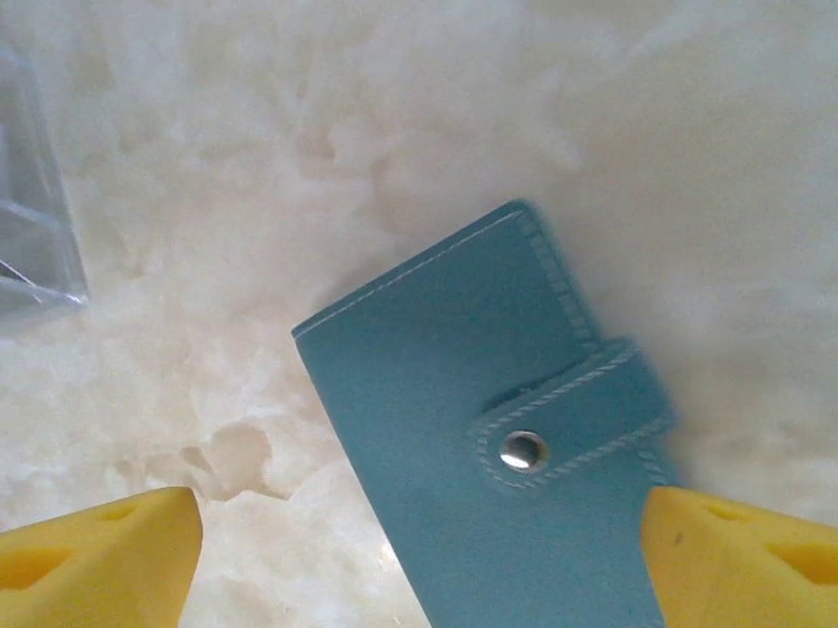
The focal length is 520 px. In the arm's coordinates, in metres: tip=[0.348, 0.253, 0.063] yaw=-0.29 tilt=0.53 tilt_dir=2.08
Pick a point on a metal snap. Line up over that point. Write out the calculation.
Metal snap: pixel (523, 450)
Going straight down, the gripper lands at: (476, 453)
Gap right in the image ≈ 0.011 m
Gap up in the image ≈ 0.002 m
Image right, in the arm's axes = (cos(yaw), sin(yaw)) = (cos(-0.29), sin(-0.29)) = (0.958, -0.286)
Image up, in the arm's axes = (-sin(yaw), cos(yaw)) = (0.286, 0.958)
Move = gap right × image right + gap up × image up = 0.011 × (0.958, -0.286) + 0.002 × (0.286, 0.958) = (0.011, -0.001) m
New position = tip + move = (0.348, 0.253) + (0.011, -0.001) = (0.359, 0.252) m
Distance to move = √(0.011² + (-0.001)²) = 0.011 m
Lined up before moving (within 0.02 m)? 0.011 < 0.02, so yes
